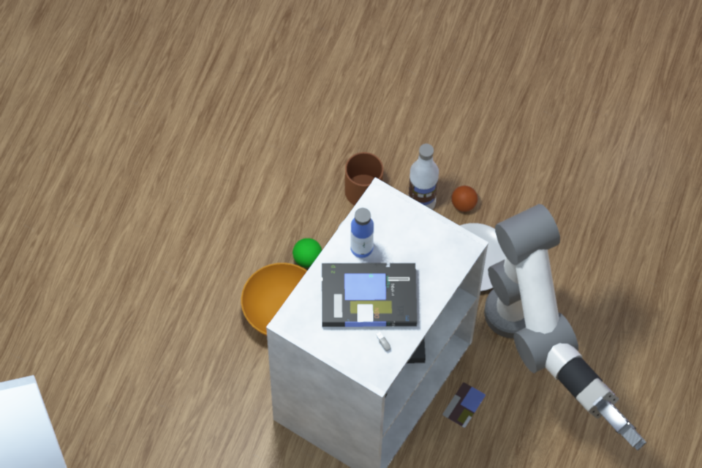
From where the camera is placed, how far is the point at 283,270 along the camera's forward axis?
4115mm

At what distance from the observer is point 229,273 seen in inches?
163.64

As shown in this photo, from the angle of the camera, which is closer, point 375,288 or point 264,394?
point 375,288

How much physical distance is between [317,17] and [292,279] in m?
0.669

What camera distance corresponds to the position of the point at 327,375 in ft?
11.828

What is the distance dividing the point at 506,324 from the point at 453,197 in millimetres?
309

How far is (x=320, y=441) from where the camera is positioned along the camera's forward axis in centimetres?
394.4

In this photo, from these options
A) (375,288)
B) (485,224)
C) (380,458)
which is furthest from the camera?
(485,224)

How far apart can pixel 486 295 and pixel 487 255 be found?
0.092 m

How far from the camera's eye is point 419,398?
13.200ft

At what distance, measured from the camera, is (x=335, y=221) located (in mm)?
4214

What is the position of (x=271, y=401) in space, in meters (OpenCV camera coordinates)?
(-0.163, 0.343, 4.029)

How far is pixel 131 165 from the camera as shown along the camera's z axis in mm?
4269

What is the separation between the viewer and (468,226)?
13.745 ft

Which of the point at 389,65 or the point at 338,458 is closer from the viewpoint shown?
the point at 338,458

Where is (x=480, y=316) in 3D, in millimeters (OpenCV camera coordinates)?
(273, 173, 4118)

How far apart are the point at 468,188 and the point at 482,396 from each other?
460 millimetres
